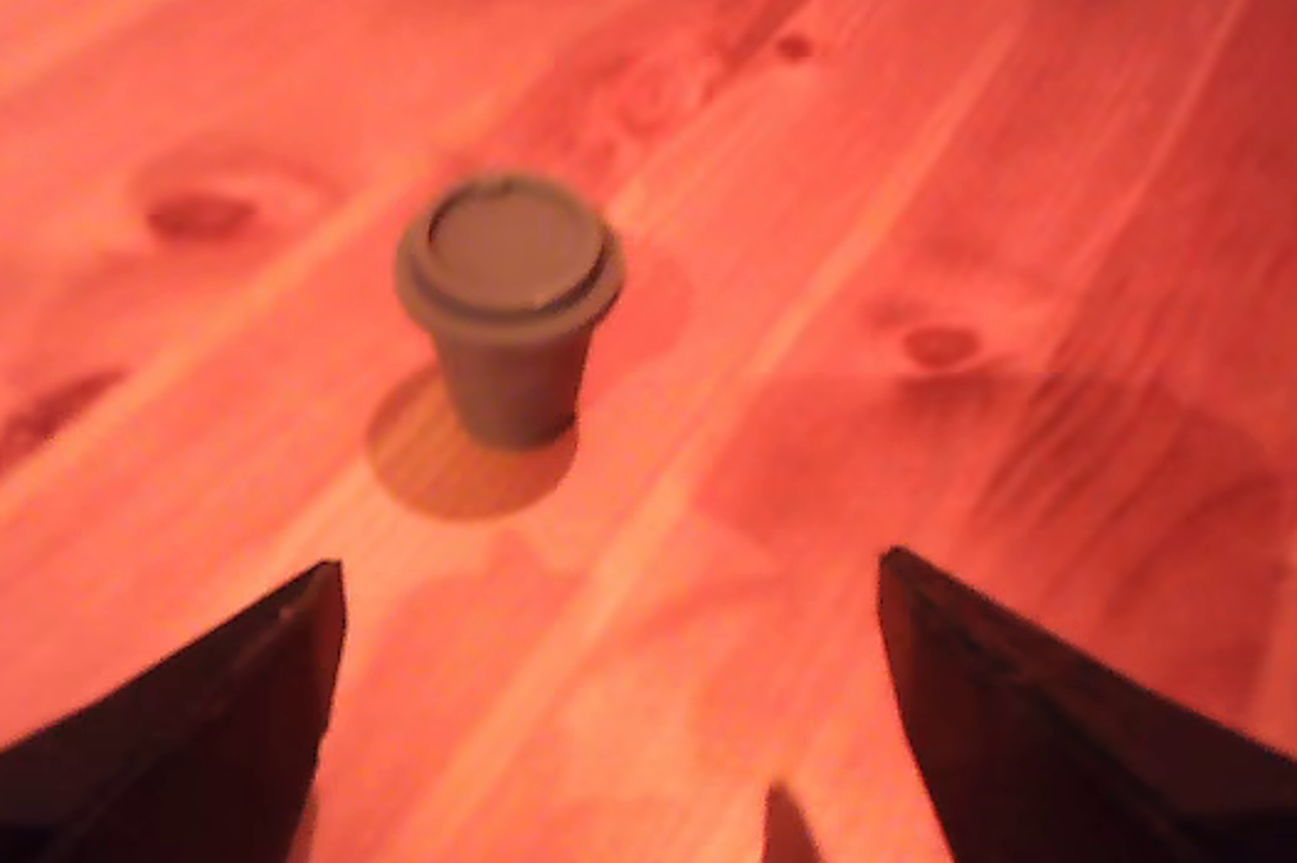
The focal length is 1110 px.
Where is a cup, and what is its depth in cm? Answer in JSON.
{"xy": [509, 265], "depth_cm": 17.0}
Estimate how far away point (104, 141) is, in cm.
25.3
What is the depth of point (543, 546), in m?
0.18
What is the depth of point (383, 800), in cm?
15.5
